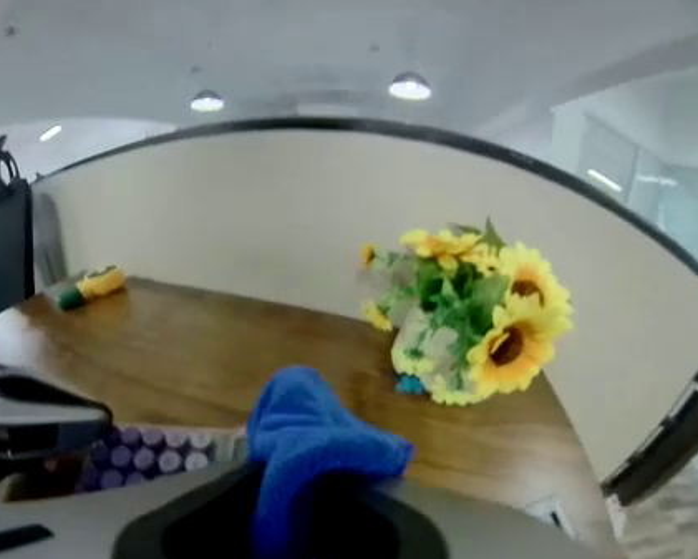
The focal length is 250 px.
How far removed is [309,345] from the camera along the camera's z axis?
31.4cm

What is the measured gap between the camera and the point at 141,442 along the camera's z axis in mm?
114

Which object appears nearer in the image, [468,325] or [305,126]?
[468,325]

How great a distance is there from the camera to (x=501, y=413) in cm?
25.5

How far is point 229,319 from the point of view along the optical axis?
33.9 centimetres

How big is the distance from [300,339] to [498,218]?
308 mm

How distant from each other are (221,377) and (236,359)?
3.4cm

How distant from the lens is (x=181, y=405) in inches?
7.28

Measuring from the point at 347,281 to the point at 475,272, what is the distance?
0.190 meters

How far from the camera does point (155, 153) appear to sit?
350 mm

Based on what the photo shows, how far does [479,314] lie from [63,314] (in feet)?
1.992

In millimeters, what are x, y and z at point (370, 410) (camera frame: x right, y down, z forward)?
(26, 129, 232)

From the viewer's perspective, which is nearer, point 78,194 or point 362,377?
point 362,377

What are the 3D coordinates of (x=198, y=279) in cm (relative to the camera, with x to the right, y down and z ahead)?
(-27.6, -0.9, 41.2)

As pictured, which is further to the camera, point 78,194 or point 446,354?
point 78,194

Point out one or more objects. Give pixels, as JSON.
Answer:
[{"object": "cloth", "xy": [310, 435]}]

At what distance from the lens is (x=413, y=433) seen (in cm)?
21.4

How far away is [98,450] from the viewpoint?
93 mm
